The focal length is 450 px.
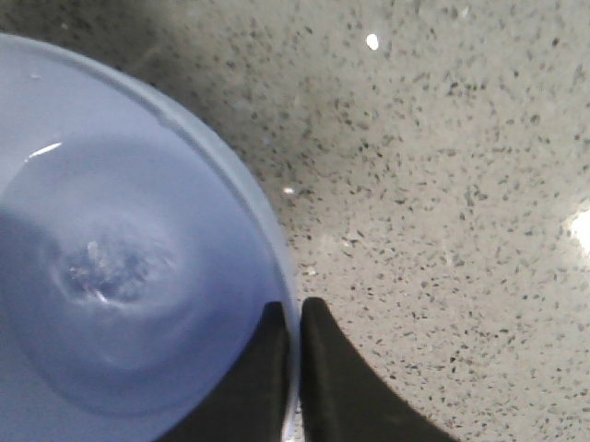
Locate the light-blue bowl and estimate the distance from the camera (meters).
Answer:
[111,250], 0.161 meters

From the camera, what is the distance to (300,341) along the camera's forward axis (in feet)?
0.341

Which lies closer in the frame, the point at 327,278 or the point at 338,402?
the point at 338,402

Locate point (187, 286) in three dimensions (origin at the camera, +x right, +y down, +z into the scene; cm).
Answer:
(-4.0, 2.7, 16.2)

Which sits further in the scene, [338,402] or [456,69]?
[456,69]

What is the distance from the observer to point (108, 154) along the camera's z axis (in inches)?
5.73

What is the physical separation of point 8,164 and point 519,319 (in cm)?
19.0

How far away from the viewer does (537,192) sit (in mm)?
163

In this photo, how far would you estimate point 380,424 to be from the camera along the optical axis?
64mm

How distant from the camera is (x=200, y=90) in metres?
0.175

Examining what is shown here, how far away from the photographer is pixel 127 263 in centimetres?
16.3

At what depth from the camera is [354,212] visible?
176 mm

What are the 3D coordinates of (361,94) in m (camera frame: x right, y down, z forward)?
(0.023, -0.043, 0.166)

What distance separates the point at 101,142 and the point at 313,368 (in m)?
0.101

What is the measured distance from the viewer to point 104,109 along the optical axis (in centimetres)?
13.5

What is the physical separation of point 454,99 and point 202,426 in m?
0.138

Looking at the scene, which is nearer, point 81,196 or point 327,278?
point 81,196
